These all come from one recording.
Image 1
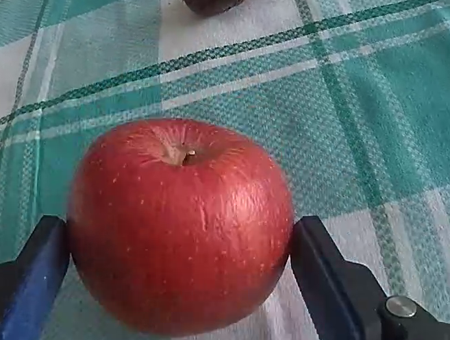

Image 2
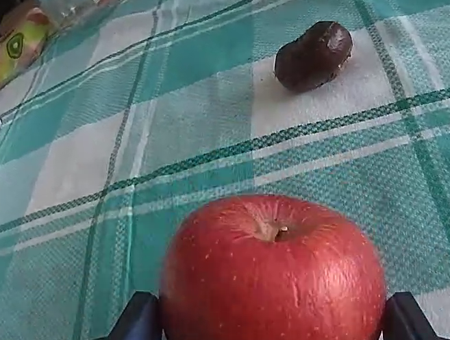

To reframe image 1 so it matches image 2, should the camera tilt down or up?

Up.

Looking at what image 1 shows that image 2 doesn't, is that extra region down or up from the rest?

Down.

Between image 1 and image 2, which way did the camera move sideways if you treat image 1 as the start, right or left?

Left.

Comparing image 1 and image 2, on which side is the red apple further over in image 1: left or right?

Left.

